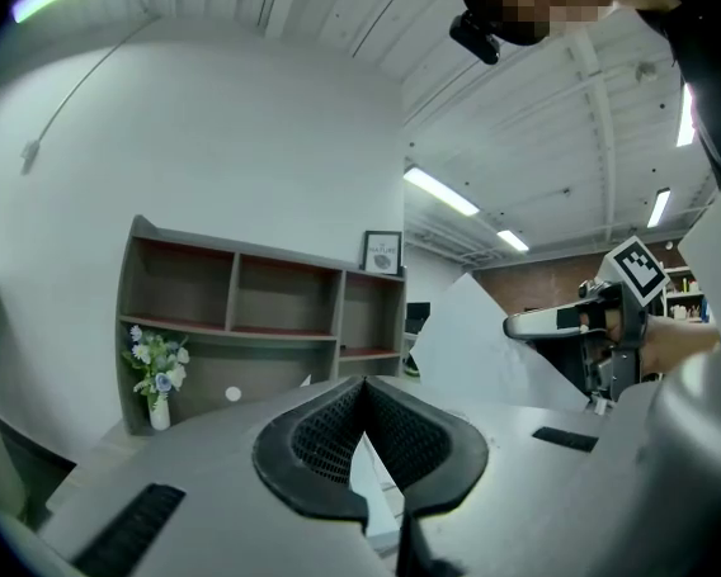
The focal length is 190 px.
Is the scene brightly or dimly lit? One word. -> Brightly
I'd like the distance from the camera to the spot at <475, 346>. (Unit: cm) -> 19.0 cm
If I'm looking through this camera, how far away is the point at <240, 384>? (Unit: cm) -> 53.0 cm
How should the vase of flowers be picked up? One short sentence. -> Grip the white vase gently and keep it upright, without squeezing the flowers.
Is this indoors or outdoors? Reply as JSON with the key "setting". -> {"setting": "indoors"}
